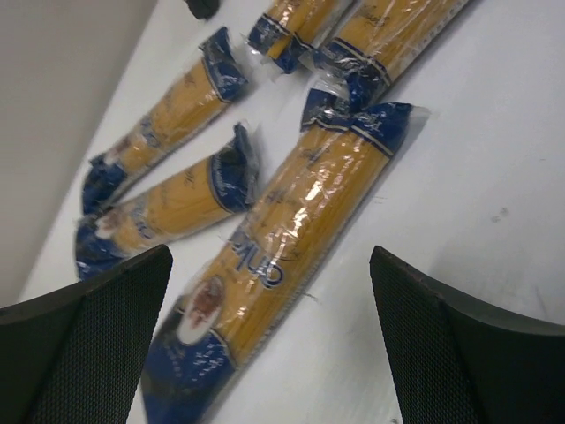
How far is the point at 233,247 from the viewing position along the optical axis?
9.61 inches

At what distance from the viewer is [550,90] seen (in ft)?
0.577

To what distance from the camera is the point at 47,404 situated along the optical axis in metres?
0.077

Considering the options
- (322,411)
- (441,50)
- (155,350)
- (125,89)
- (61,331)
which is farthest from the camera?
(125,89)

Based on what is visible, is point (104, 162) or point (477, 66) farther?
point (104, 162)

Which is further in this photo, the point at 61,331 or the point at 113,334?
the point at 113,334

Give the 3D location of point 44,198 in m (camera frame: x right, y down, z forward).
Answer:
(-0.408, -0.029, 0.588)

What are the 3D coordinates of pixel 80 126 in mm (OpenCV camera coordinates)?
(-350, -153, 595)

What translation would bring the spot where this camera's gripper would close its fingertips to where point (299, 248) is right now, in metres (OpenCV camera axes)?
(0.017, 0.004, 0.066)

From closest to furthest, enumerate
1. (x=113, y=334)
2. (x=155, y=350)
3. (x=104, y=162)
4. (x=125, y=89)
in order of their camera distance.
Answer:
(x=113, y=334), (x=155, y=350), (x=104, y=162), (x=125, y=89)

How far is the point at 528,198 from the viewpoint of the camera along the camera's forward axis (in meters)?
0.168

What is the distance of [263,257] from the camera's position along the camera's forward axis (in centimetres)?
22.2

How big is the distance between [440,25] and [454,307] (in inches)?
7.94

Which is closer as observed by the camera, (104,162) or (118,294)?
(118,294)

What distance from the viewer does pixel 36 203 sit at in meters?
0.582

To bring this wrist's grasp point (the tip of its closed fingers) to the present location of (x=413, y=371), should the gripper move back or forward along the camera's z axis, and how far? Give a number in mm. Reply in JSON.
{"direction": "back", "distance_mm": 48}

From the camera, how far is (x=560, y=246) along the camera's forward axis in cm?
15.5

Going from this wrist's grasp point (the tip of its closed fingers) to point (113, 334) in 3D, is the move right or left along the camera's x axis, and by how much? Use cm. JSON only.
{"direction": "left", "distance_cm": 4.5}

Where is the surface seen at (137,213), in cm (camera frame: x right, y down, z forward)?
(-14.0, -0.2, 33.3)

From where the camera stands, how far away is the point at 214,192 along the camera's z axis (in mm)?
276

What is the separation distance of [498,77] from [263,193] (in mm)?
158

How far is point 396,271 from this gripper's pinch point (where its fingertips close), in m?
0.055

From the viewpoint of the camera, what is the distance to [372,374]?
189mm

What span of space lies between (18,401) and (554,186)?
8.32 inches

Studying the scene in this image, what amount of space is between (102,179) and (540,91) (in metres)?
0.430

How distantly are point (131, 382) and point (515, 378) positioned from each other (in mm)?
111

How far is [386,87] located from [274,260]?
134 mm
